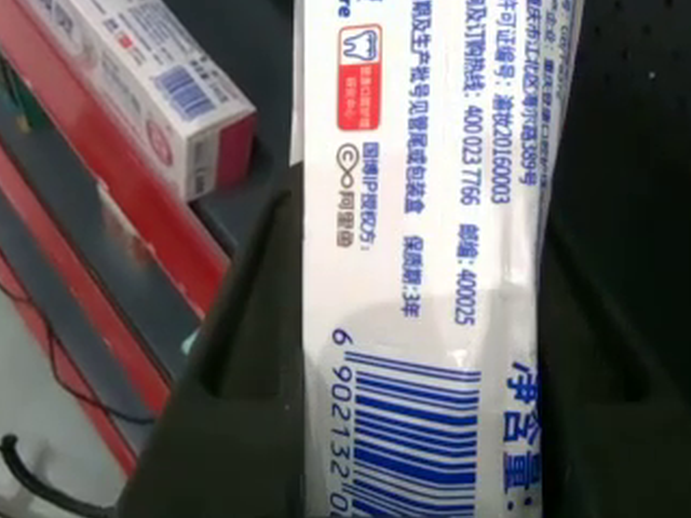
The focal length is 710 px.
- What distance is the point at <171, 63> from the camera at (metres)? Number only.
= 0.355
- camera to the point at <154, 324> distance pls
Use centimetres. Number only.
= 78.3
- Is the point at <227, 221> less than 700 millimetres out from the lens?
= yes
